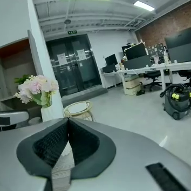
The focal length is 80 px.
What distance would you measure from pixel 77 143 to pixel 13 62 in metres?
0.593

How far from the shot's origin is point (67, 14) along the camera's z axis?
1442mm

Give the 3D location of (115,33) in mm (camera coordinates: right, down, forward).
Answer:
(1238, -3045, 3578)

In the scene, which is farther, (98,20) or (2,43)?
(98,20)

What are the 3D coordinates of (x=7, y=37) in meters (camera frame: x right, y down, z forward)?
(-0.587, -0.392, 0.254)

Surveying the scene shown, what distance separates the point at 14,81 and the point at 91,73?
10.939 feet

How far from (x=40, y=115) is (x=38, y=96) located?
35.1cm

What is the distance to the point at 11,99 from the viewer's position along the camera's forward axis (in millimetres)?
342

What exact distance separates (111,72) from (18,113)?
122.44 inches

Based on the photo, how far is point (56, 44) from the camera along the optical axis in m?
2.619

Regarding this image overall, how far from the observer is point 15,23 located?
0.254 m

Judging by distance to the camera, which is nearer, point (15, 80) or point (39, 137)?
point (39, 137)

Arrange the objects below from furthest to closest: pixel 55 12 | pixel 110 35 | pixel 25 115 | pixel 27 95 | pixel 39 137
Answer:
pixel 110 35, pixel 55 12, pixel 27 95, pixel 25 115, pixel 39 137

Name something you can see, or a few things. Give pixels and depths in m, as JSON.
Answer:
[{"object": "flowers", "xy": [37, 89], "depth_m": 0.177}]

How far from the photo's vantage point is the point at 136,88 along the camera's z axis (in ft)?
8.628

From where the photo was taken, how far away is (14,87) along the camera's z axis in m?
0.352

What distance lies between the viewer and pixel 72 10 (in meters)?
1.520

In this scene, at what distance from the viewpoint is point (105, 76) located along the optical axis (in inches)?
146.34
